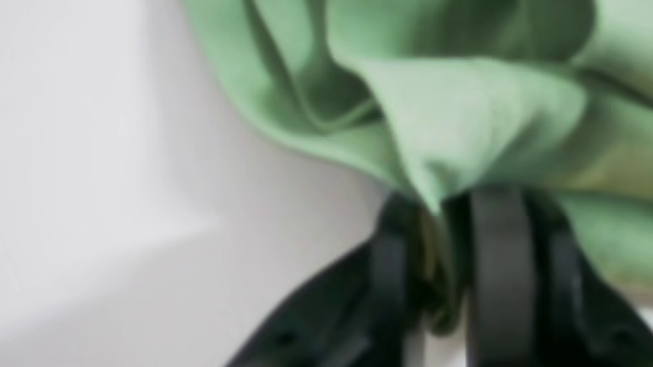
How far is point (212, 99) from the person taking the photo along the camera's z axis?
121mm

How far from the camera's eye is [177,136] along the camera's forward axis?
4.86 inches

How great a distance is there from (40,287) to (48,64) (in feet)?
0.127

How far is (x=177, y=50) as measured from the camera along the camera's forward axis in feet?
0.399

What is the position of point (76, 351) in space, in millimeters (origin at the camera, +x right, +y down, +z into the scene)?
(-45, 31, 131)

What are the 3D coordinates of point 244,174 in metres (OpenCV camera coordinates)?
(-0.013, -0.001, 0.122)

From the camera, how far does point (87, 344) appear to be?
131 mm

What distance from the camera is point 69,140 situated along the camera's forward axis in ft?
0.414

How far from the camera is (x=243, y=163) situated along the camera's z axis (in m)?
0.122

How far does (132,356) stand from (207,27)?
0.060 m

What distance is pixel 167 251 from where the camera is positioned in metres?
0.126

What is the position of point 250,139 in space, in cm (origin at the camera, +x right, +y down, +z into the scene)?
(-1.2, -0.7, 12.1)

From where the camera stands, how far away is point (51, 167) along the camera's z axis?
5.01 inches

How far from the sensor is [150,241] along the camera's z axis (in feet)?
0.414
